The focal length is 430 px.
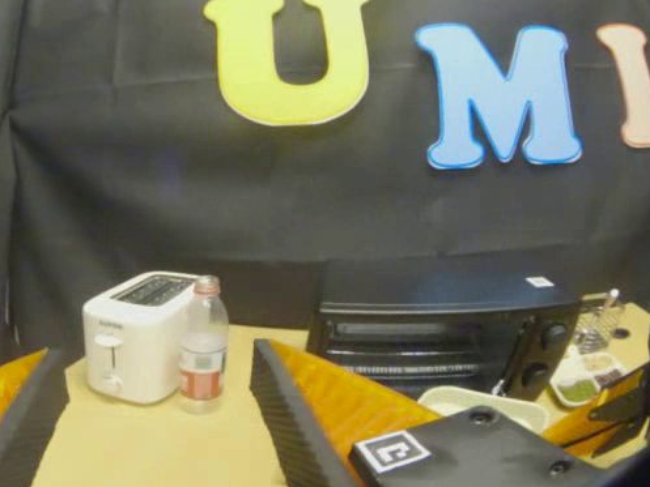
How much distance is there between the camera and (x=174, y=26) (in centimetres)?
78.3

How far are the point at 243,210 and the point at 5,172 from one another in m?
0.56

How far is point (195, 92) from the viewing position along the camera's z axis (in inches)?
31.37

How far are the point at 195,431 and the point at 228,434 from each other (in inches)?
1.82

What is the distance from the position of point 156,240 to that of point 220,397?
0.45 meters

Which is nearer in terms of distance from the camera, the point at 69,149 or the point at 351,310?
the point at 351,310

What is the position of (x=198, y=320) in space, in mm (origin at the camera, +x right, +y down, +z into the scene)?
(-158, 118, 528)

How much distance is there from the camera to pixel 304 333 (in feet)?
2.94

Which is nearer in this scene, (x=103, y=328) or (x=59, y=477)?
(x=59, y=477)

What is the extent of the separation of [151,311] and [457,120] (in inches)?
27.25

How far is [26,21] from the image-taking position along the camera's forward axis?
718mm

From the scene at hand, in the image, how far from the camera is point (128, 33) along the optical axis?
0.79m

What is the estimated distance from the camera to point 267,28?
0.78 metres

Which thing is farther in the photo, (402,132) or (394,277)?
(402,132)

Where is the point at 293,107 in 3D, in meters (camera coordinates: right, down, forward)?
(-0.052, -0.304, 0.800)

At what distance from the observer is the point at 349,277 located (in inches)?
25.18

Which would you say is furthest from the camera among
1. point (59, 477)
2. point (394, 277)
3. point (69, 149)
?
point (69, 149)

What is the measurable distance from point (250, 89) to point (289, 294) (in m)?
0.49

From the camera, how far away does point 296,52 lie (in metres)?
0.80

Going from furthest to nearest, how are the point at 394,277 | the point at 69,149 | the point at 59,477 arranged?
the point at 69,149, the point at 394,277, the point at 59,477

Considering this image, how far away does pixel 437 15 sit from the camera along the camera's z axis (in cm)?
78.4

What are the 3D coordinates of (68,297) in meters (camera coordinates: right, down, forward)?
(-0.607, 0.175, 0.886)

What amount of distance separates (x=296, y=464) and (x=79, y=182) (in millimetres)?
915
